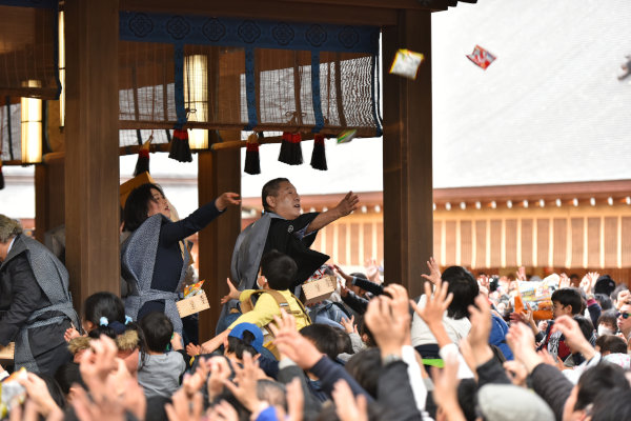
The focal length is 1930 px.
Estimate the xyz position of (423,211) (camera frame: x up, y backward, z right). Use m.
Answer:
(0.00, -11.85, 0.66)

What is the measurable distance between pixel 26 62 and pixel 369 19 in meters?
2.35

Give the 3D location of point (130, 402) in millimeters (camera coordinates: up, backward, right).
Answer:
(-549, -5520, -528)

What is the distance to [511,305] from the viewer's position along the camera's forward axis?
1791 centimetres

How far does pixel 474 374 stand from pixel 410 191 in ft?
17.2

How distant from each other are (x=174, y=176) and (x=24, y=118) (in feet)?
90.0

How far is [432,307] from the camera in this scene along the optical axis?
265 inches

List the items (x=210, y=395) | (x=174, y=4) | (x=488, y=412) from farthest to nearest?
(x=174, y=4), (x=210, y=395), (x=488, y=412)

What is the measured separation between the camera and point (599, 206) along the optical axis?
29219 mm

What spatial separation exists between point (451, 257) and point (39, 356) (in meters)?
22.9

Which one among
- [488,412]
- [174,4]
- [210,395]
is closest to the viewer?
[488,412]

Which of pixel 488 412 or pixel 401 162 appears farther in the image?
pixel 401 162

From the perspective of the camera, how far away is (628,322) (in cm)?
1411

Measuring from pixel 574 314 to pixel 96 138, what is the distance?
14.8ft

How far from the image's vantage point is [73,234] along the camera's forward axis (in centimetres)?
1041

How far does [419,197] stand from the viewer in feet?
38.9

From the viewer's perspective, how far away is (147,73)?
1165 centimetres

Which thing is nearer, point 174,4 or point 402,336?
point 402,336

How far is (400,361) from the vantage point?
6.06m

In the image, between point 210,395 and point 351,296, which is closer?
point 210,395

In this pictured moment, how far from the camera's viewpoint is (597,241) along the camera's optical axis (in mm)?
29266

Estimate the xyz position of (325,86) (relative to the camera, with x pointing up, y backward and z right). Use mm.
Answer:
(799, -12477, 65)

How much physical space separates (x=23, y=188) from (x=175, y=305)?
3384 centimetres
